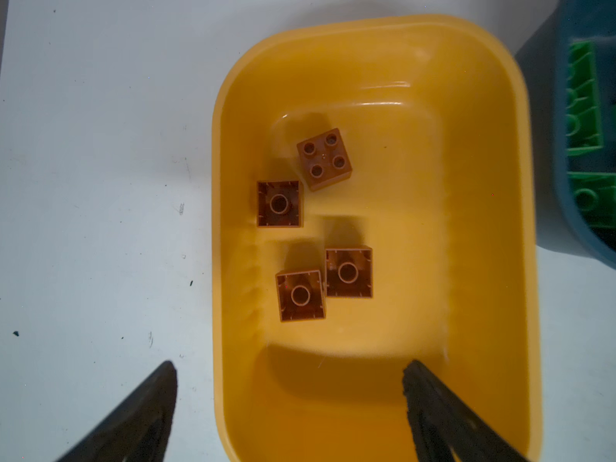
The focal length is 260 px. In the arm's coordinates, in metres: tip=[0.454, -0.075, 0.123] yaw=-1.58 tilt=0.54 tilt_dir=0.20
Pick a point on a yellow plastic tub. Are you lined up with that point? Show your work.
Yellow plastic tub: at (414, 82)
Going straight down, the gripper lands at: (301, 311)
Gap right in the image ≈ 0.078 m
Gap up in the image ≈ 0.144 m
Image right, in the arm's axes = (cos(yaw), sin(yaw)) = (cos(-1.58), sin(-1.58)) = (-0.009, -1.000)
Image up, in the arm's axes = (-sin(yaw), cos(yaw)) = (1.000, -0.009)
Move = gap right × image right + gap up × image up = 0.078 × (-0.009, -1.000) + 0.144 × (1.000, -0.009) = (0.143, -0.079) m
New position = tip + move = (0.454, -0.075) + (0.143, -0.079) = (0.597, -0.154) m
Distance to move = √(0.143² + (-0.079)²) = 0.163 m
Lined up (within 0.02 m)? 0.163 ≥ 0.02, so no
